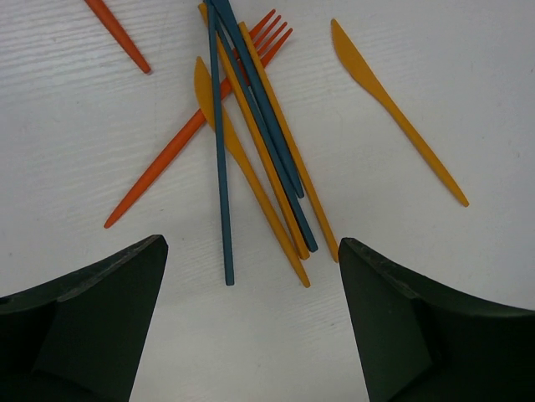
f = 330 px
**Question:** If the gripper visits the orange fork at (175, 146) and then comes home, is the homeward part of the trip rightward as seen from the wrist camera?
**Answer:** yes

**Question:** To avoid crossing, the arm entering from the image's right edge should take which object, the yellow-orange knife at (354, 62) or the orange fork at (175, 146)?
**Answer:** the yellow-orange knife

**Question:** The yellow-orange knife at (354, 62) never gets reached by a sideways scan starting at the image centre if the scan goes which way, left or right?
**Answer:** left

